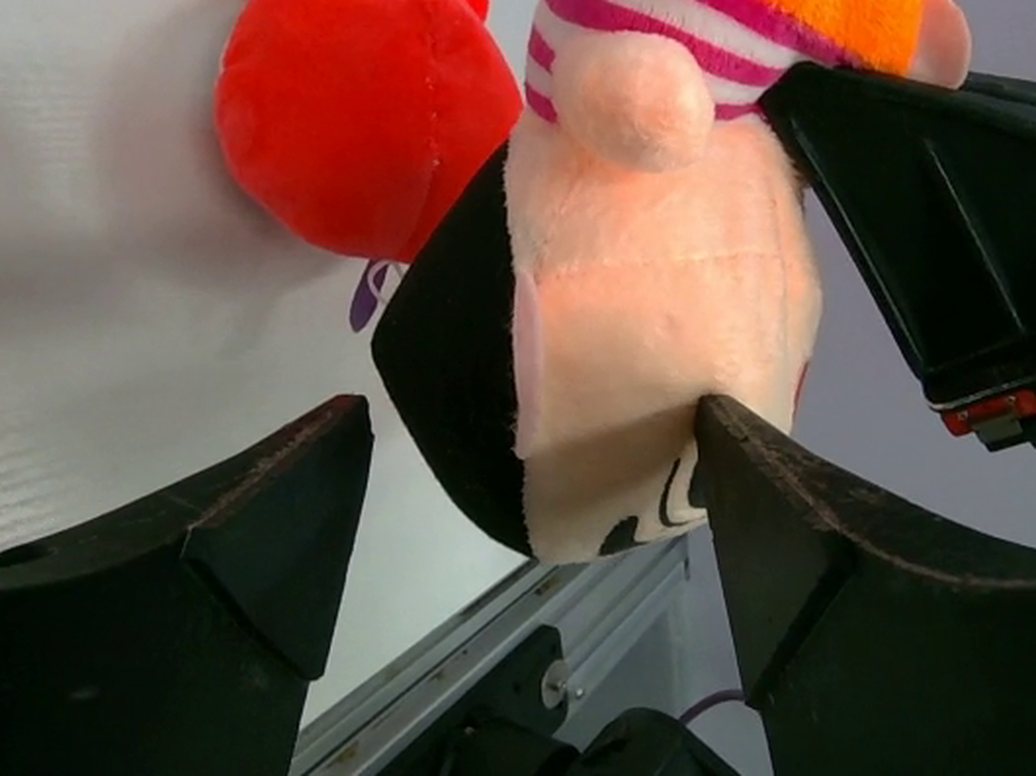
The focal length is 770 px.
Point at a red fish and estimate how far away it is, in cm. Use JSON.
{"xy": [368, 90], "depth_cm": 24.5}
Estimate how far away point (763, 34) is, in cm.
14.0
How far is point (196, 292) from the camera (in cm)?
29.2
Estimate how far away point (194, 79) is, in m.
0.288
